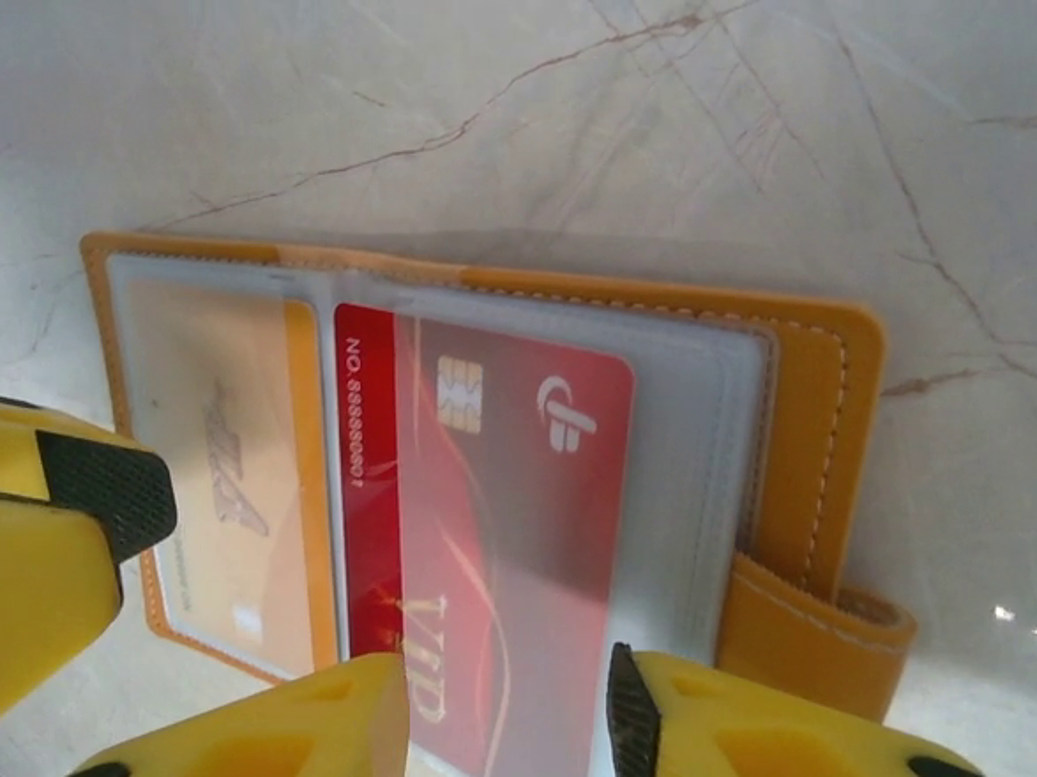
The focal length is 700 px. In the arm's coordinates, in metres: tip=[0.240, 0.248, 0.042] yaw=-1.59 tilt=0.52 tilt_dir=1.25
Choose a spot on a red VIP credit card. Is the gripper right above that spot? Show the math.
Red VIP credit card: at (492, 548)
Where the gripper would land: (564, 622)
Offset right in the image: about -0.013 m
Offset up in the image: about 0.010 m
Image right, in the arm's axes = (cos(yaw), sin(yaw)) = (cos(-1.59), sin(-1.59)) = (-0.019, -1.000)
Image up, in the arm's axes = (-sin(yaw), cos(yaw)) = (1.000, -0.019)
Move = offset right * image right + offset up * image up = -0.013 * (-0.019, -1.000) + 0.010 * (1.000, -0.019) = (0.010, 0.013) m
Target = tip + move = (0.240, 0.248) + (0.010, 0.013) = (0.250, 0.261) m
Length of the move = sqrt(0.010^2 + 0.013^2) = 0.016 m
Lined up (within 0.02 m)? 0.016 < 0.02, so yes
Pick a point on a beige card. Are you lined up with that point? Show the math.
Beige card: at (218, 460)
Where the gripper would land: (564, 622)
Offset right in the image: about -0.081 m
Offset up in the image: about 0.011 m
Image right, in the arm's axes = (cos(yaw), sin(yaw)) = (cos(-1.59), sin(-1.59)) = (-0.019, -1.000)
Image up, in the arm's axes = (-sin(yaw), cos(yaw)) = (1.000, -0.019)
Move = offset right * image right + offset up * image up = -0.081 * (-0.019, -1.000) + 0.011 * (1.000, -0.019) = (0.013, 0.081) m
Target = tip + move = (0.240, 0.248) + (0.013, 0.081) = (0.253, 0.329) m
Length of the move = sqrt(0.013^2 + 0.081^2) = 0.082 m
Lined up (within 0.02 m)? 0.082 >= 0.02, so no
